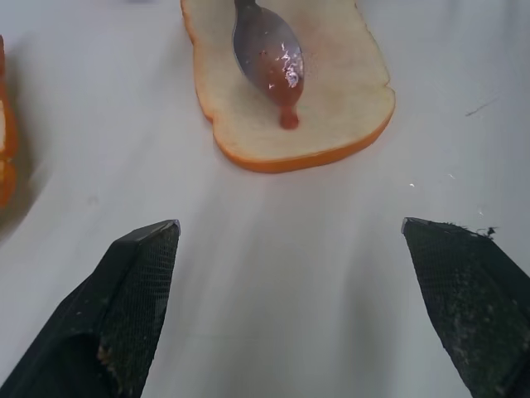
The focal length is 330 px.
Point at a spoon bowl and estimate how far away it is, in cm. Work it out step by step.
Pixel: (267, 50)
Opposite edges: (234, 54), (301, 54)
Span in pixels = 301 - 234 = 67 px
Real span ≈ 3.1 cm
Distance from the camera = focal length * real span / span in pixels = 330 * 3.1 / 67 = 15.3 cm
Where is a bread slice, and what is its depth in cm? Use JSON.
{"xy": [331, 99], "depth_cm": 16.5}
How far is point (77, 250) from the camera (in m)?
0.156
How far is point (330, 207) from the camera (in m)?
0.153
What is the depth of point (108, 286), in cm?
6.4
